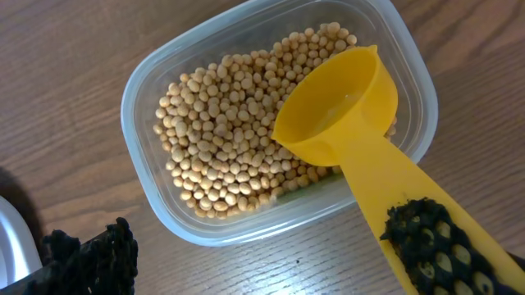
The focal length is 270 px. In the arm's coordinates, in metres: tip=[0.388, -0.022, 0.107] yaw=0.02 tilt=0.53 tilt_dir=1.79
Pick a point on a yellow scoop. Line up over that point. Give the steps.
Yellow scoop: pixel (336, 106)
Spot straight below the gripper: (270, 219)
Gap right in the image: about 0.035 m
Gap up in the image: about 0.059 m
Image right, in the arm's axes = (cos(yaw), sin(yaw)) = (cos(0.02), sin(0.02)) = (1.000, 0.020)
Image up, in the arm's axes = (-sin(yaw), cos(yaw)) = (-0.020, 1.000)
Move = gap right * image right + gap up * image up = 0.035 * (1.000, 0.020) + 0.059 * (-0.020, 1.000) = (0.034, 0.060) m
Target = tip + move = (0.388, -0.022) + (0.034, 0.060) = (0.422, 0.038) m
Distance to move = sqrt(0.034^2 + 0.060^2) = 0.069 m
Lined up to begin with (within 0.02 m)? 0.069 >= 0.02, so no
